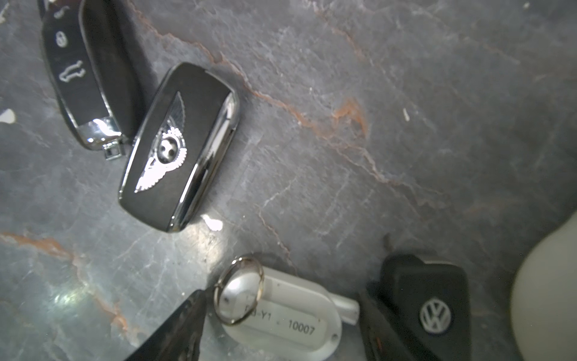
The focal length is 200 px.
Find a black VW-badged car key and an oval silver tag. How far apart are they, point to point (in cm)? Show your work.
Black VW-badged car key: pixel (430, 306), depth: about 7.9 cm
Oval silver tag: pixel (290, 325), depth: about 8.3 cm
Difference in the image plane: about 5.6 cm
Depth difference = 8.3 - 7.9 = 0.4 cm
Distance = sqrt(difference in the image plane^2 + depth difference^2) = sqrt(5.6^2 + 0.4^2) = 5.6 cm
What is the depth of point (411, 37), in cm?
9.5
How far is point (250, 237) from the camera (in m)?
0.10
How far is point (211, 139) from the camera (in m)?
0.08
